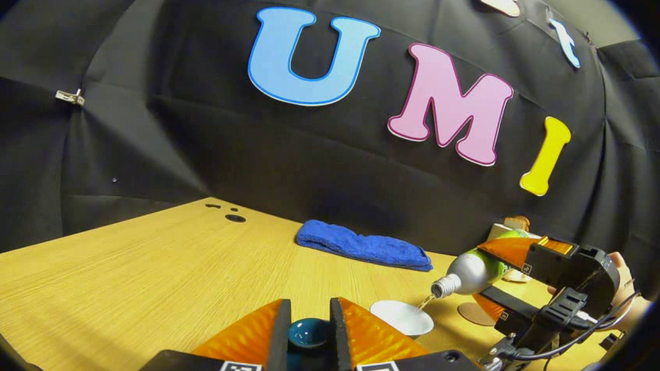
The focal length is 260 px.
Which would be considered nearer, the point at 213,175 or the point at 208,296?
the point at 208,296

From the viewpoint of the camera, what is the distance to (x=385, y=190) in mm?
739

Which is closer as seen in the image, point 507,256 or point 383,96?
point 507,256

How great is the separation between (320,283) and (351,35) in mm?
725

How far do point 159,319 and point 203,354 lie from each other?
189 millimetres

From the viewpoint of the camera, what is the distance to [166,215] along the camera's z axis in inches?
19.24

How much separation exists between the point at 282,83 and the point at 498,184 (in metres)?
0.768

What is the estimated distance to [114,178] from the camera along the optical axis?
525 millimetres

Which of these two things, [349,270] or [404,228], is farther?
[404,228]

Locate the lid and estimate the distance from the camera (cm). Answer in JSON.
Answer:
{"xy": [309, 332], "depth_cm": 10.5}

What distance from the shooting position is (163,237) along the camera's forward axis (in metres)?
0.369

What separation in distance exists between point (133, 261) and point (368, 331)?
0.334 meters

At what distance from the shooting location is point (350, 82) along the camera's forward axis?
0.655 m

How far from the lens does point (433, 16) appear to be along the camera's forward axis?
0.612 m

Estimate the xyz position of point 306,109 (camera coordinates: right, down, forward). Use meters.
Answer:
(-0.064, -0.237, 0.669)

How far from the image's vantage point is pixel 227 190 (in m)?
0.756

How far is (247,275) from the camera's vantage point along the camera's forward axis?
1.164 ft

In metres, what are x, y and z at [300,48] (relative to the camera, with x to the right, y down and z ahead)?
(-0.077, -0.436, 0.613)
